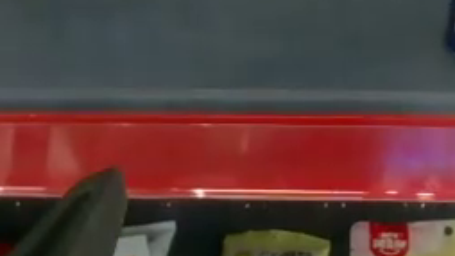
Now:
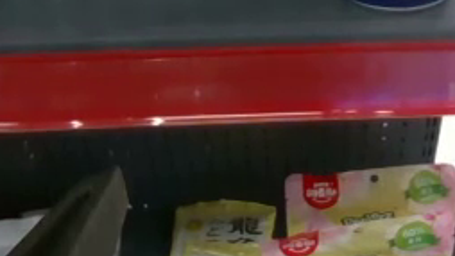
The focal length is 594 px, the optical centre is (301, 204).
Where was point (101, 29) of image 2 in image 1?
[174, 86]
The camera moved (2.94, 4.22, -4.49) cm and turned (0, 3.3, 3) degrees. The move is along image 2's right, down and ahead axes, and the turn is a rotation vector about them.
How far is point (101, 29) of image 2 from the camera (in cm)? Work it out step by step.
In image 1: (174, 86)
Lens distortion: small
With the camera's turn undone = (174, 86) rotated by (0, -3.3, -3) degrees = (132, 92)
Shift in y = 92 − 29 = 63 px
Pixels from centre = 92 − 204 = -112 px
Depth = (focal length × move down − pixels from centre × move ahead) / shift = (594 × 4.22 − (-112) × (-4.49)) / 63 = (2506.68 − 502.88) / 63 = 2003.8 / 63 = 31.8 cm
